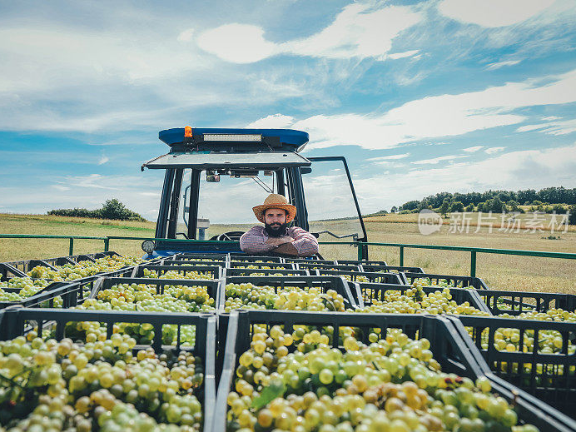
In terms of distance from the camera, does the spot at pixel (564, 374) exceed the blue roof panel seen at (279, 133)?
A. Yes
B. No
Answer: B
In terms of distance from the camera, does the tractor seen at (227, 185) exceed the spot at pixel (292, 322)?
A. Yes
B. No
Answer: A
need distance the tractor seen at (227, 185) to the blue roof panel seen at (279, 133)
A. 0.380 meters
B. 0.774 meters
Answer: B
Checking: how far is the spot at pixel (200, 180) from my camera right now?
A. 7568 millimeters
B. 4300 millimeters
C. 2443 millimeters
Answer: B
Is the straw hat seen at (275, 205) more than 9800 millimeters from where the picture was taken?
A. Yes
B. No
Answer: B
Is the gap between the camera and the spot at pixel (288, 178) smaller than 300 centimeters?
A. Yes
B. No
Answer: B
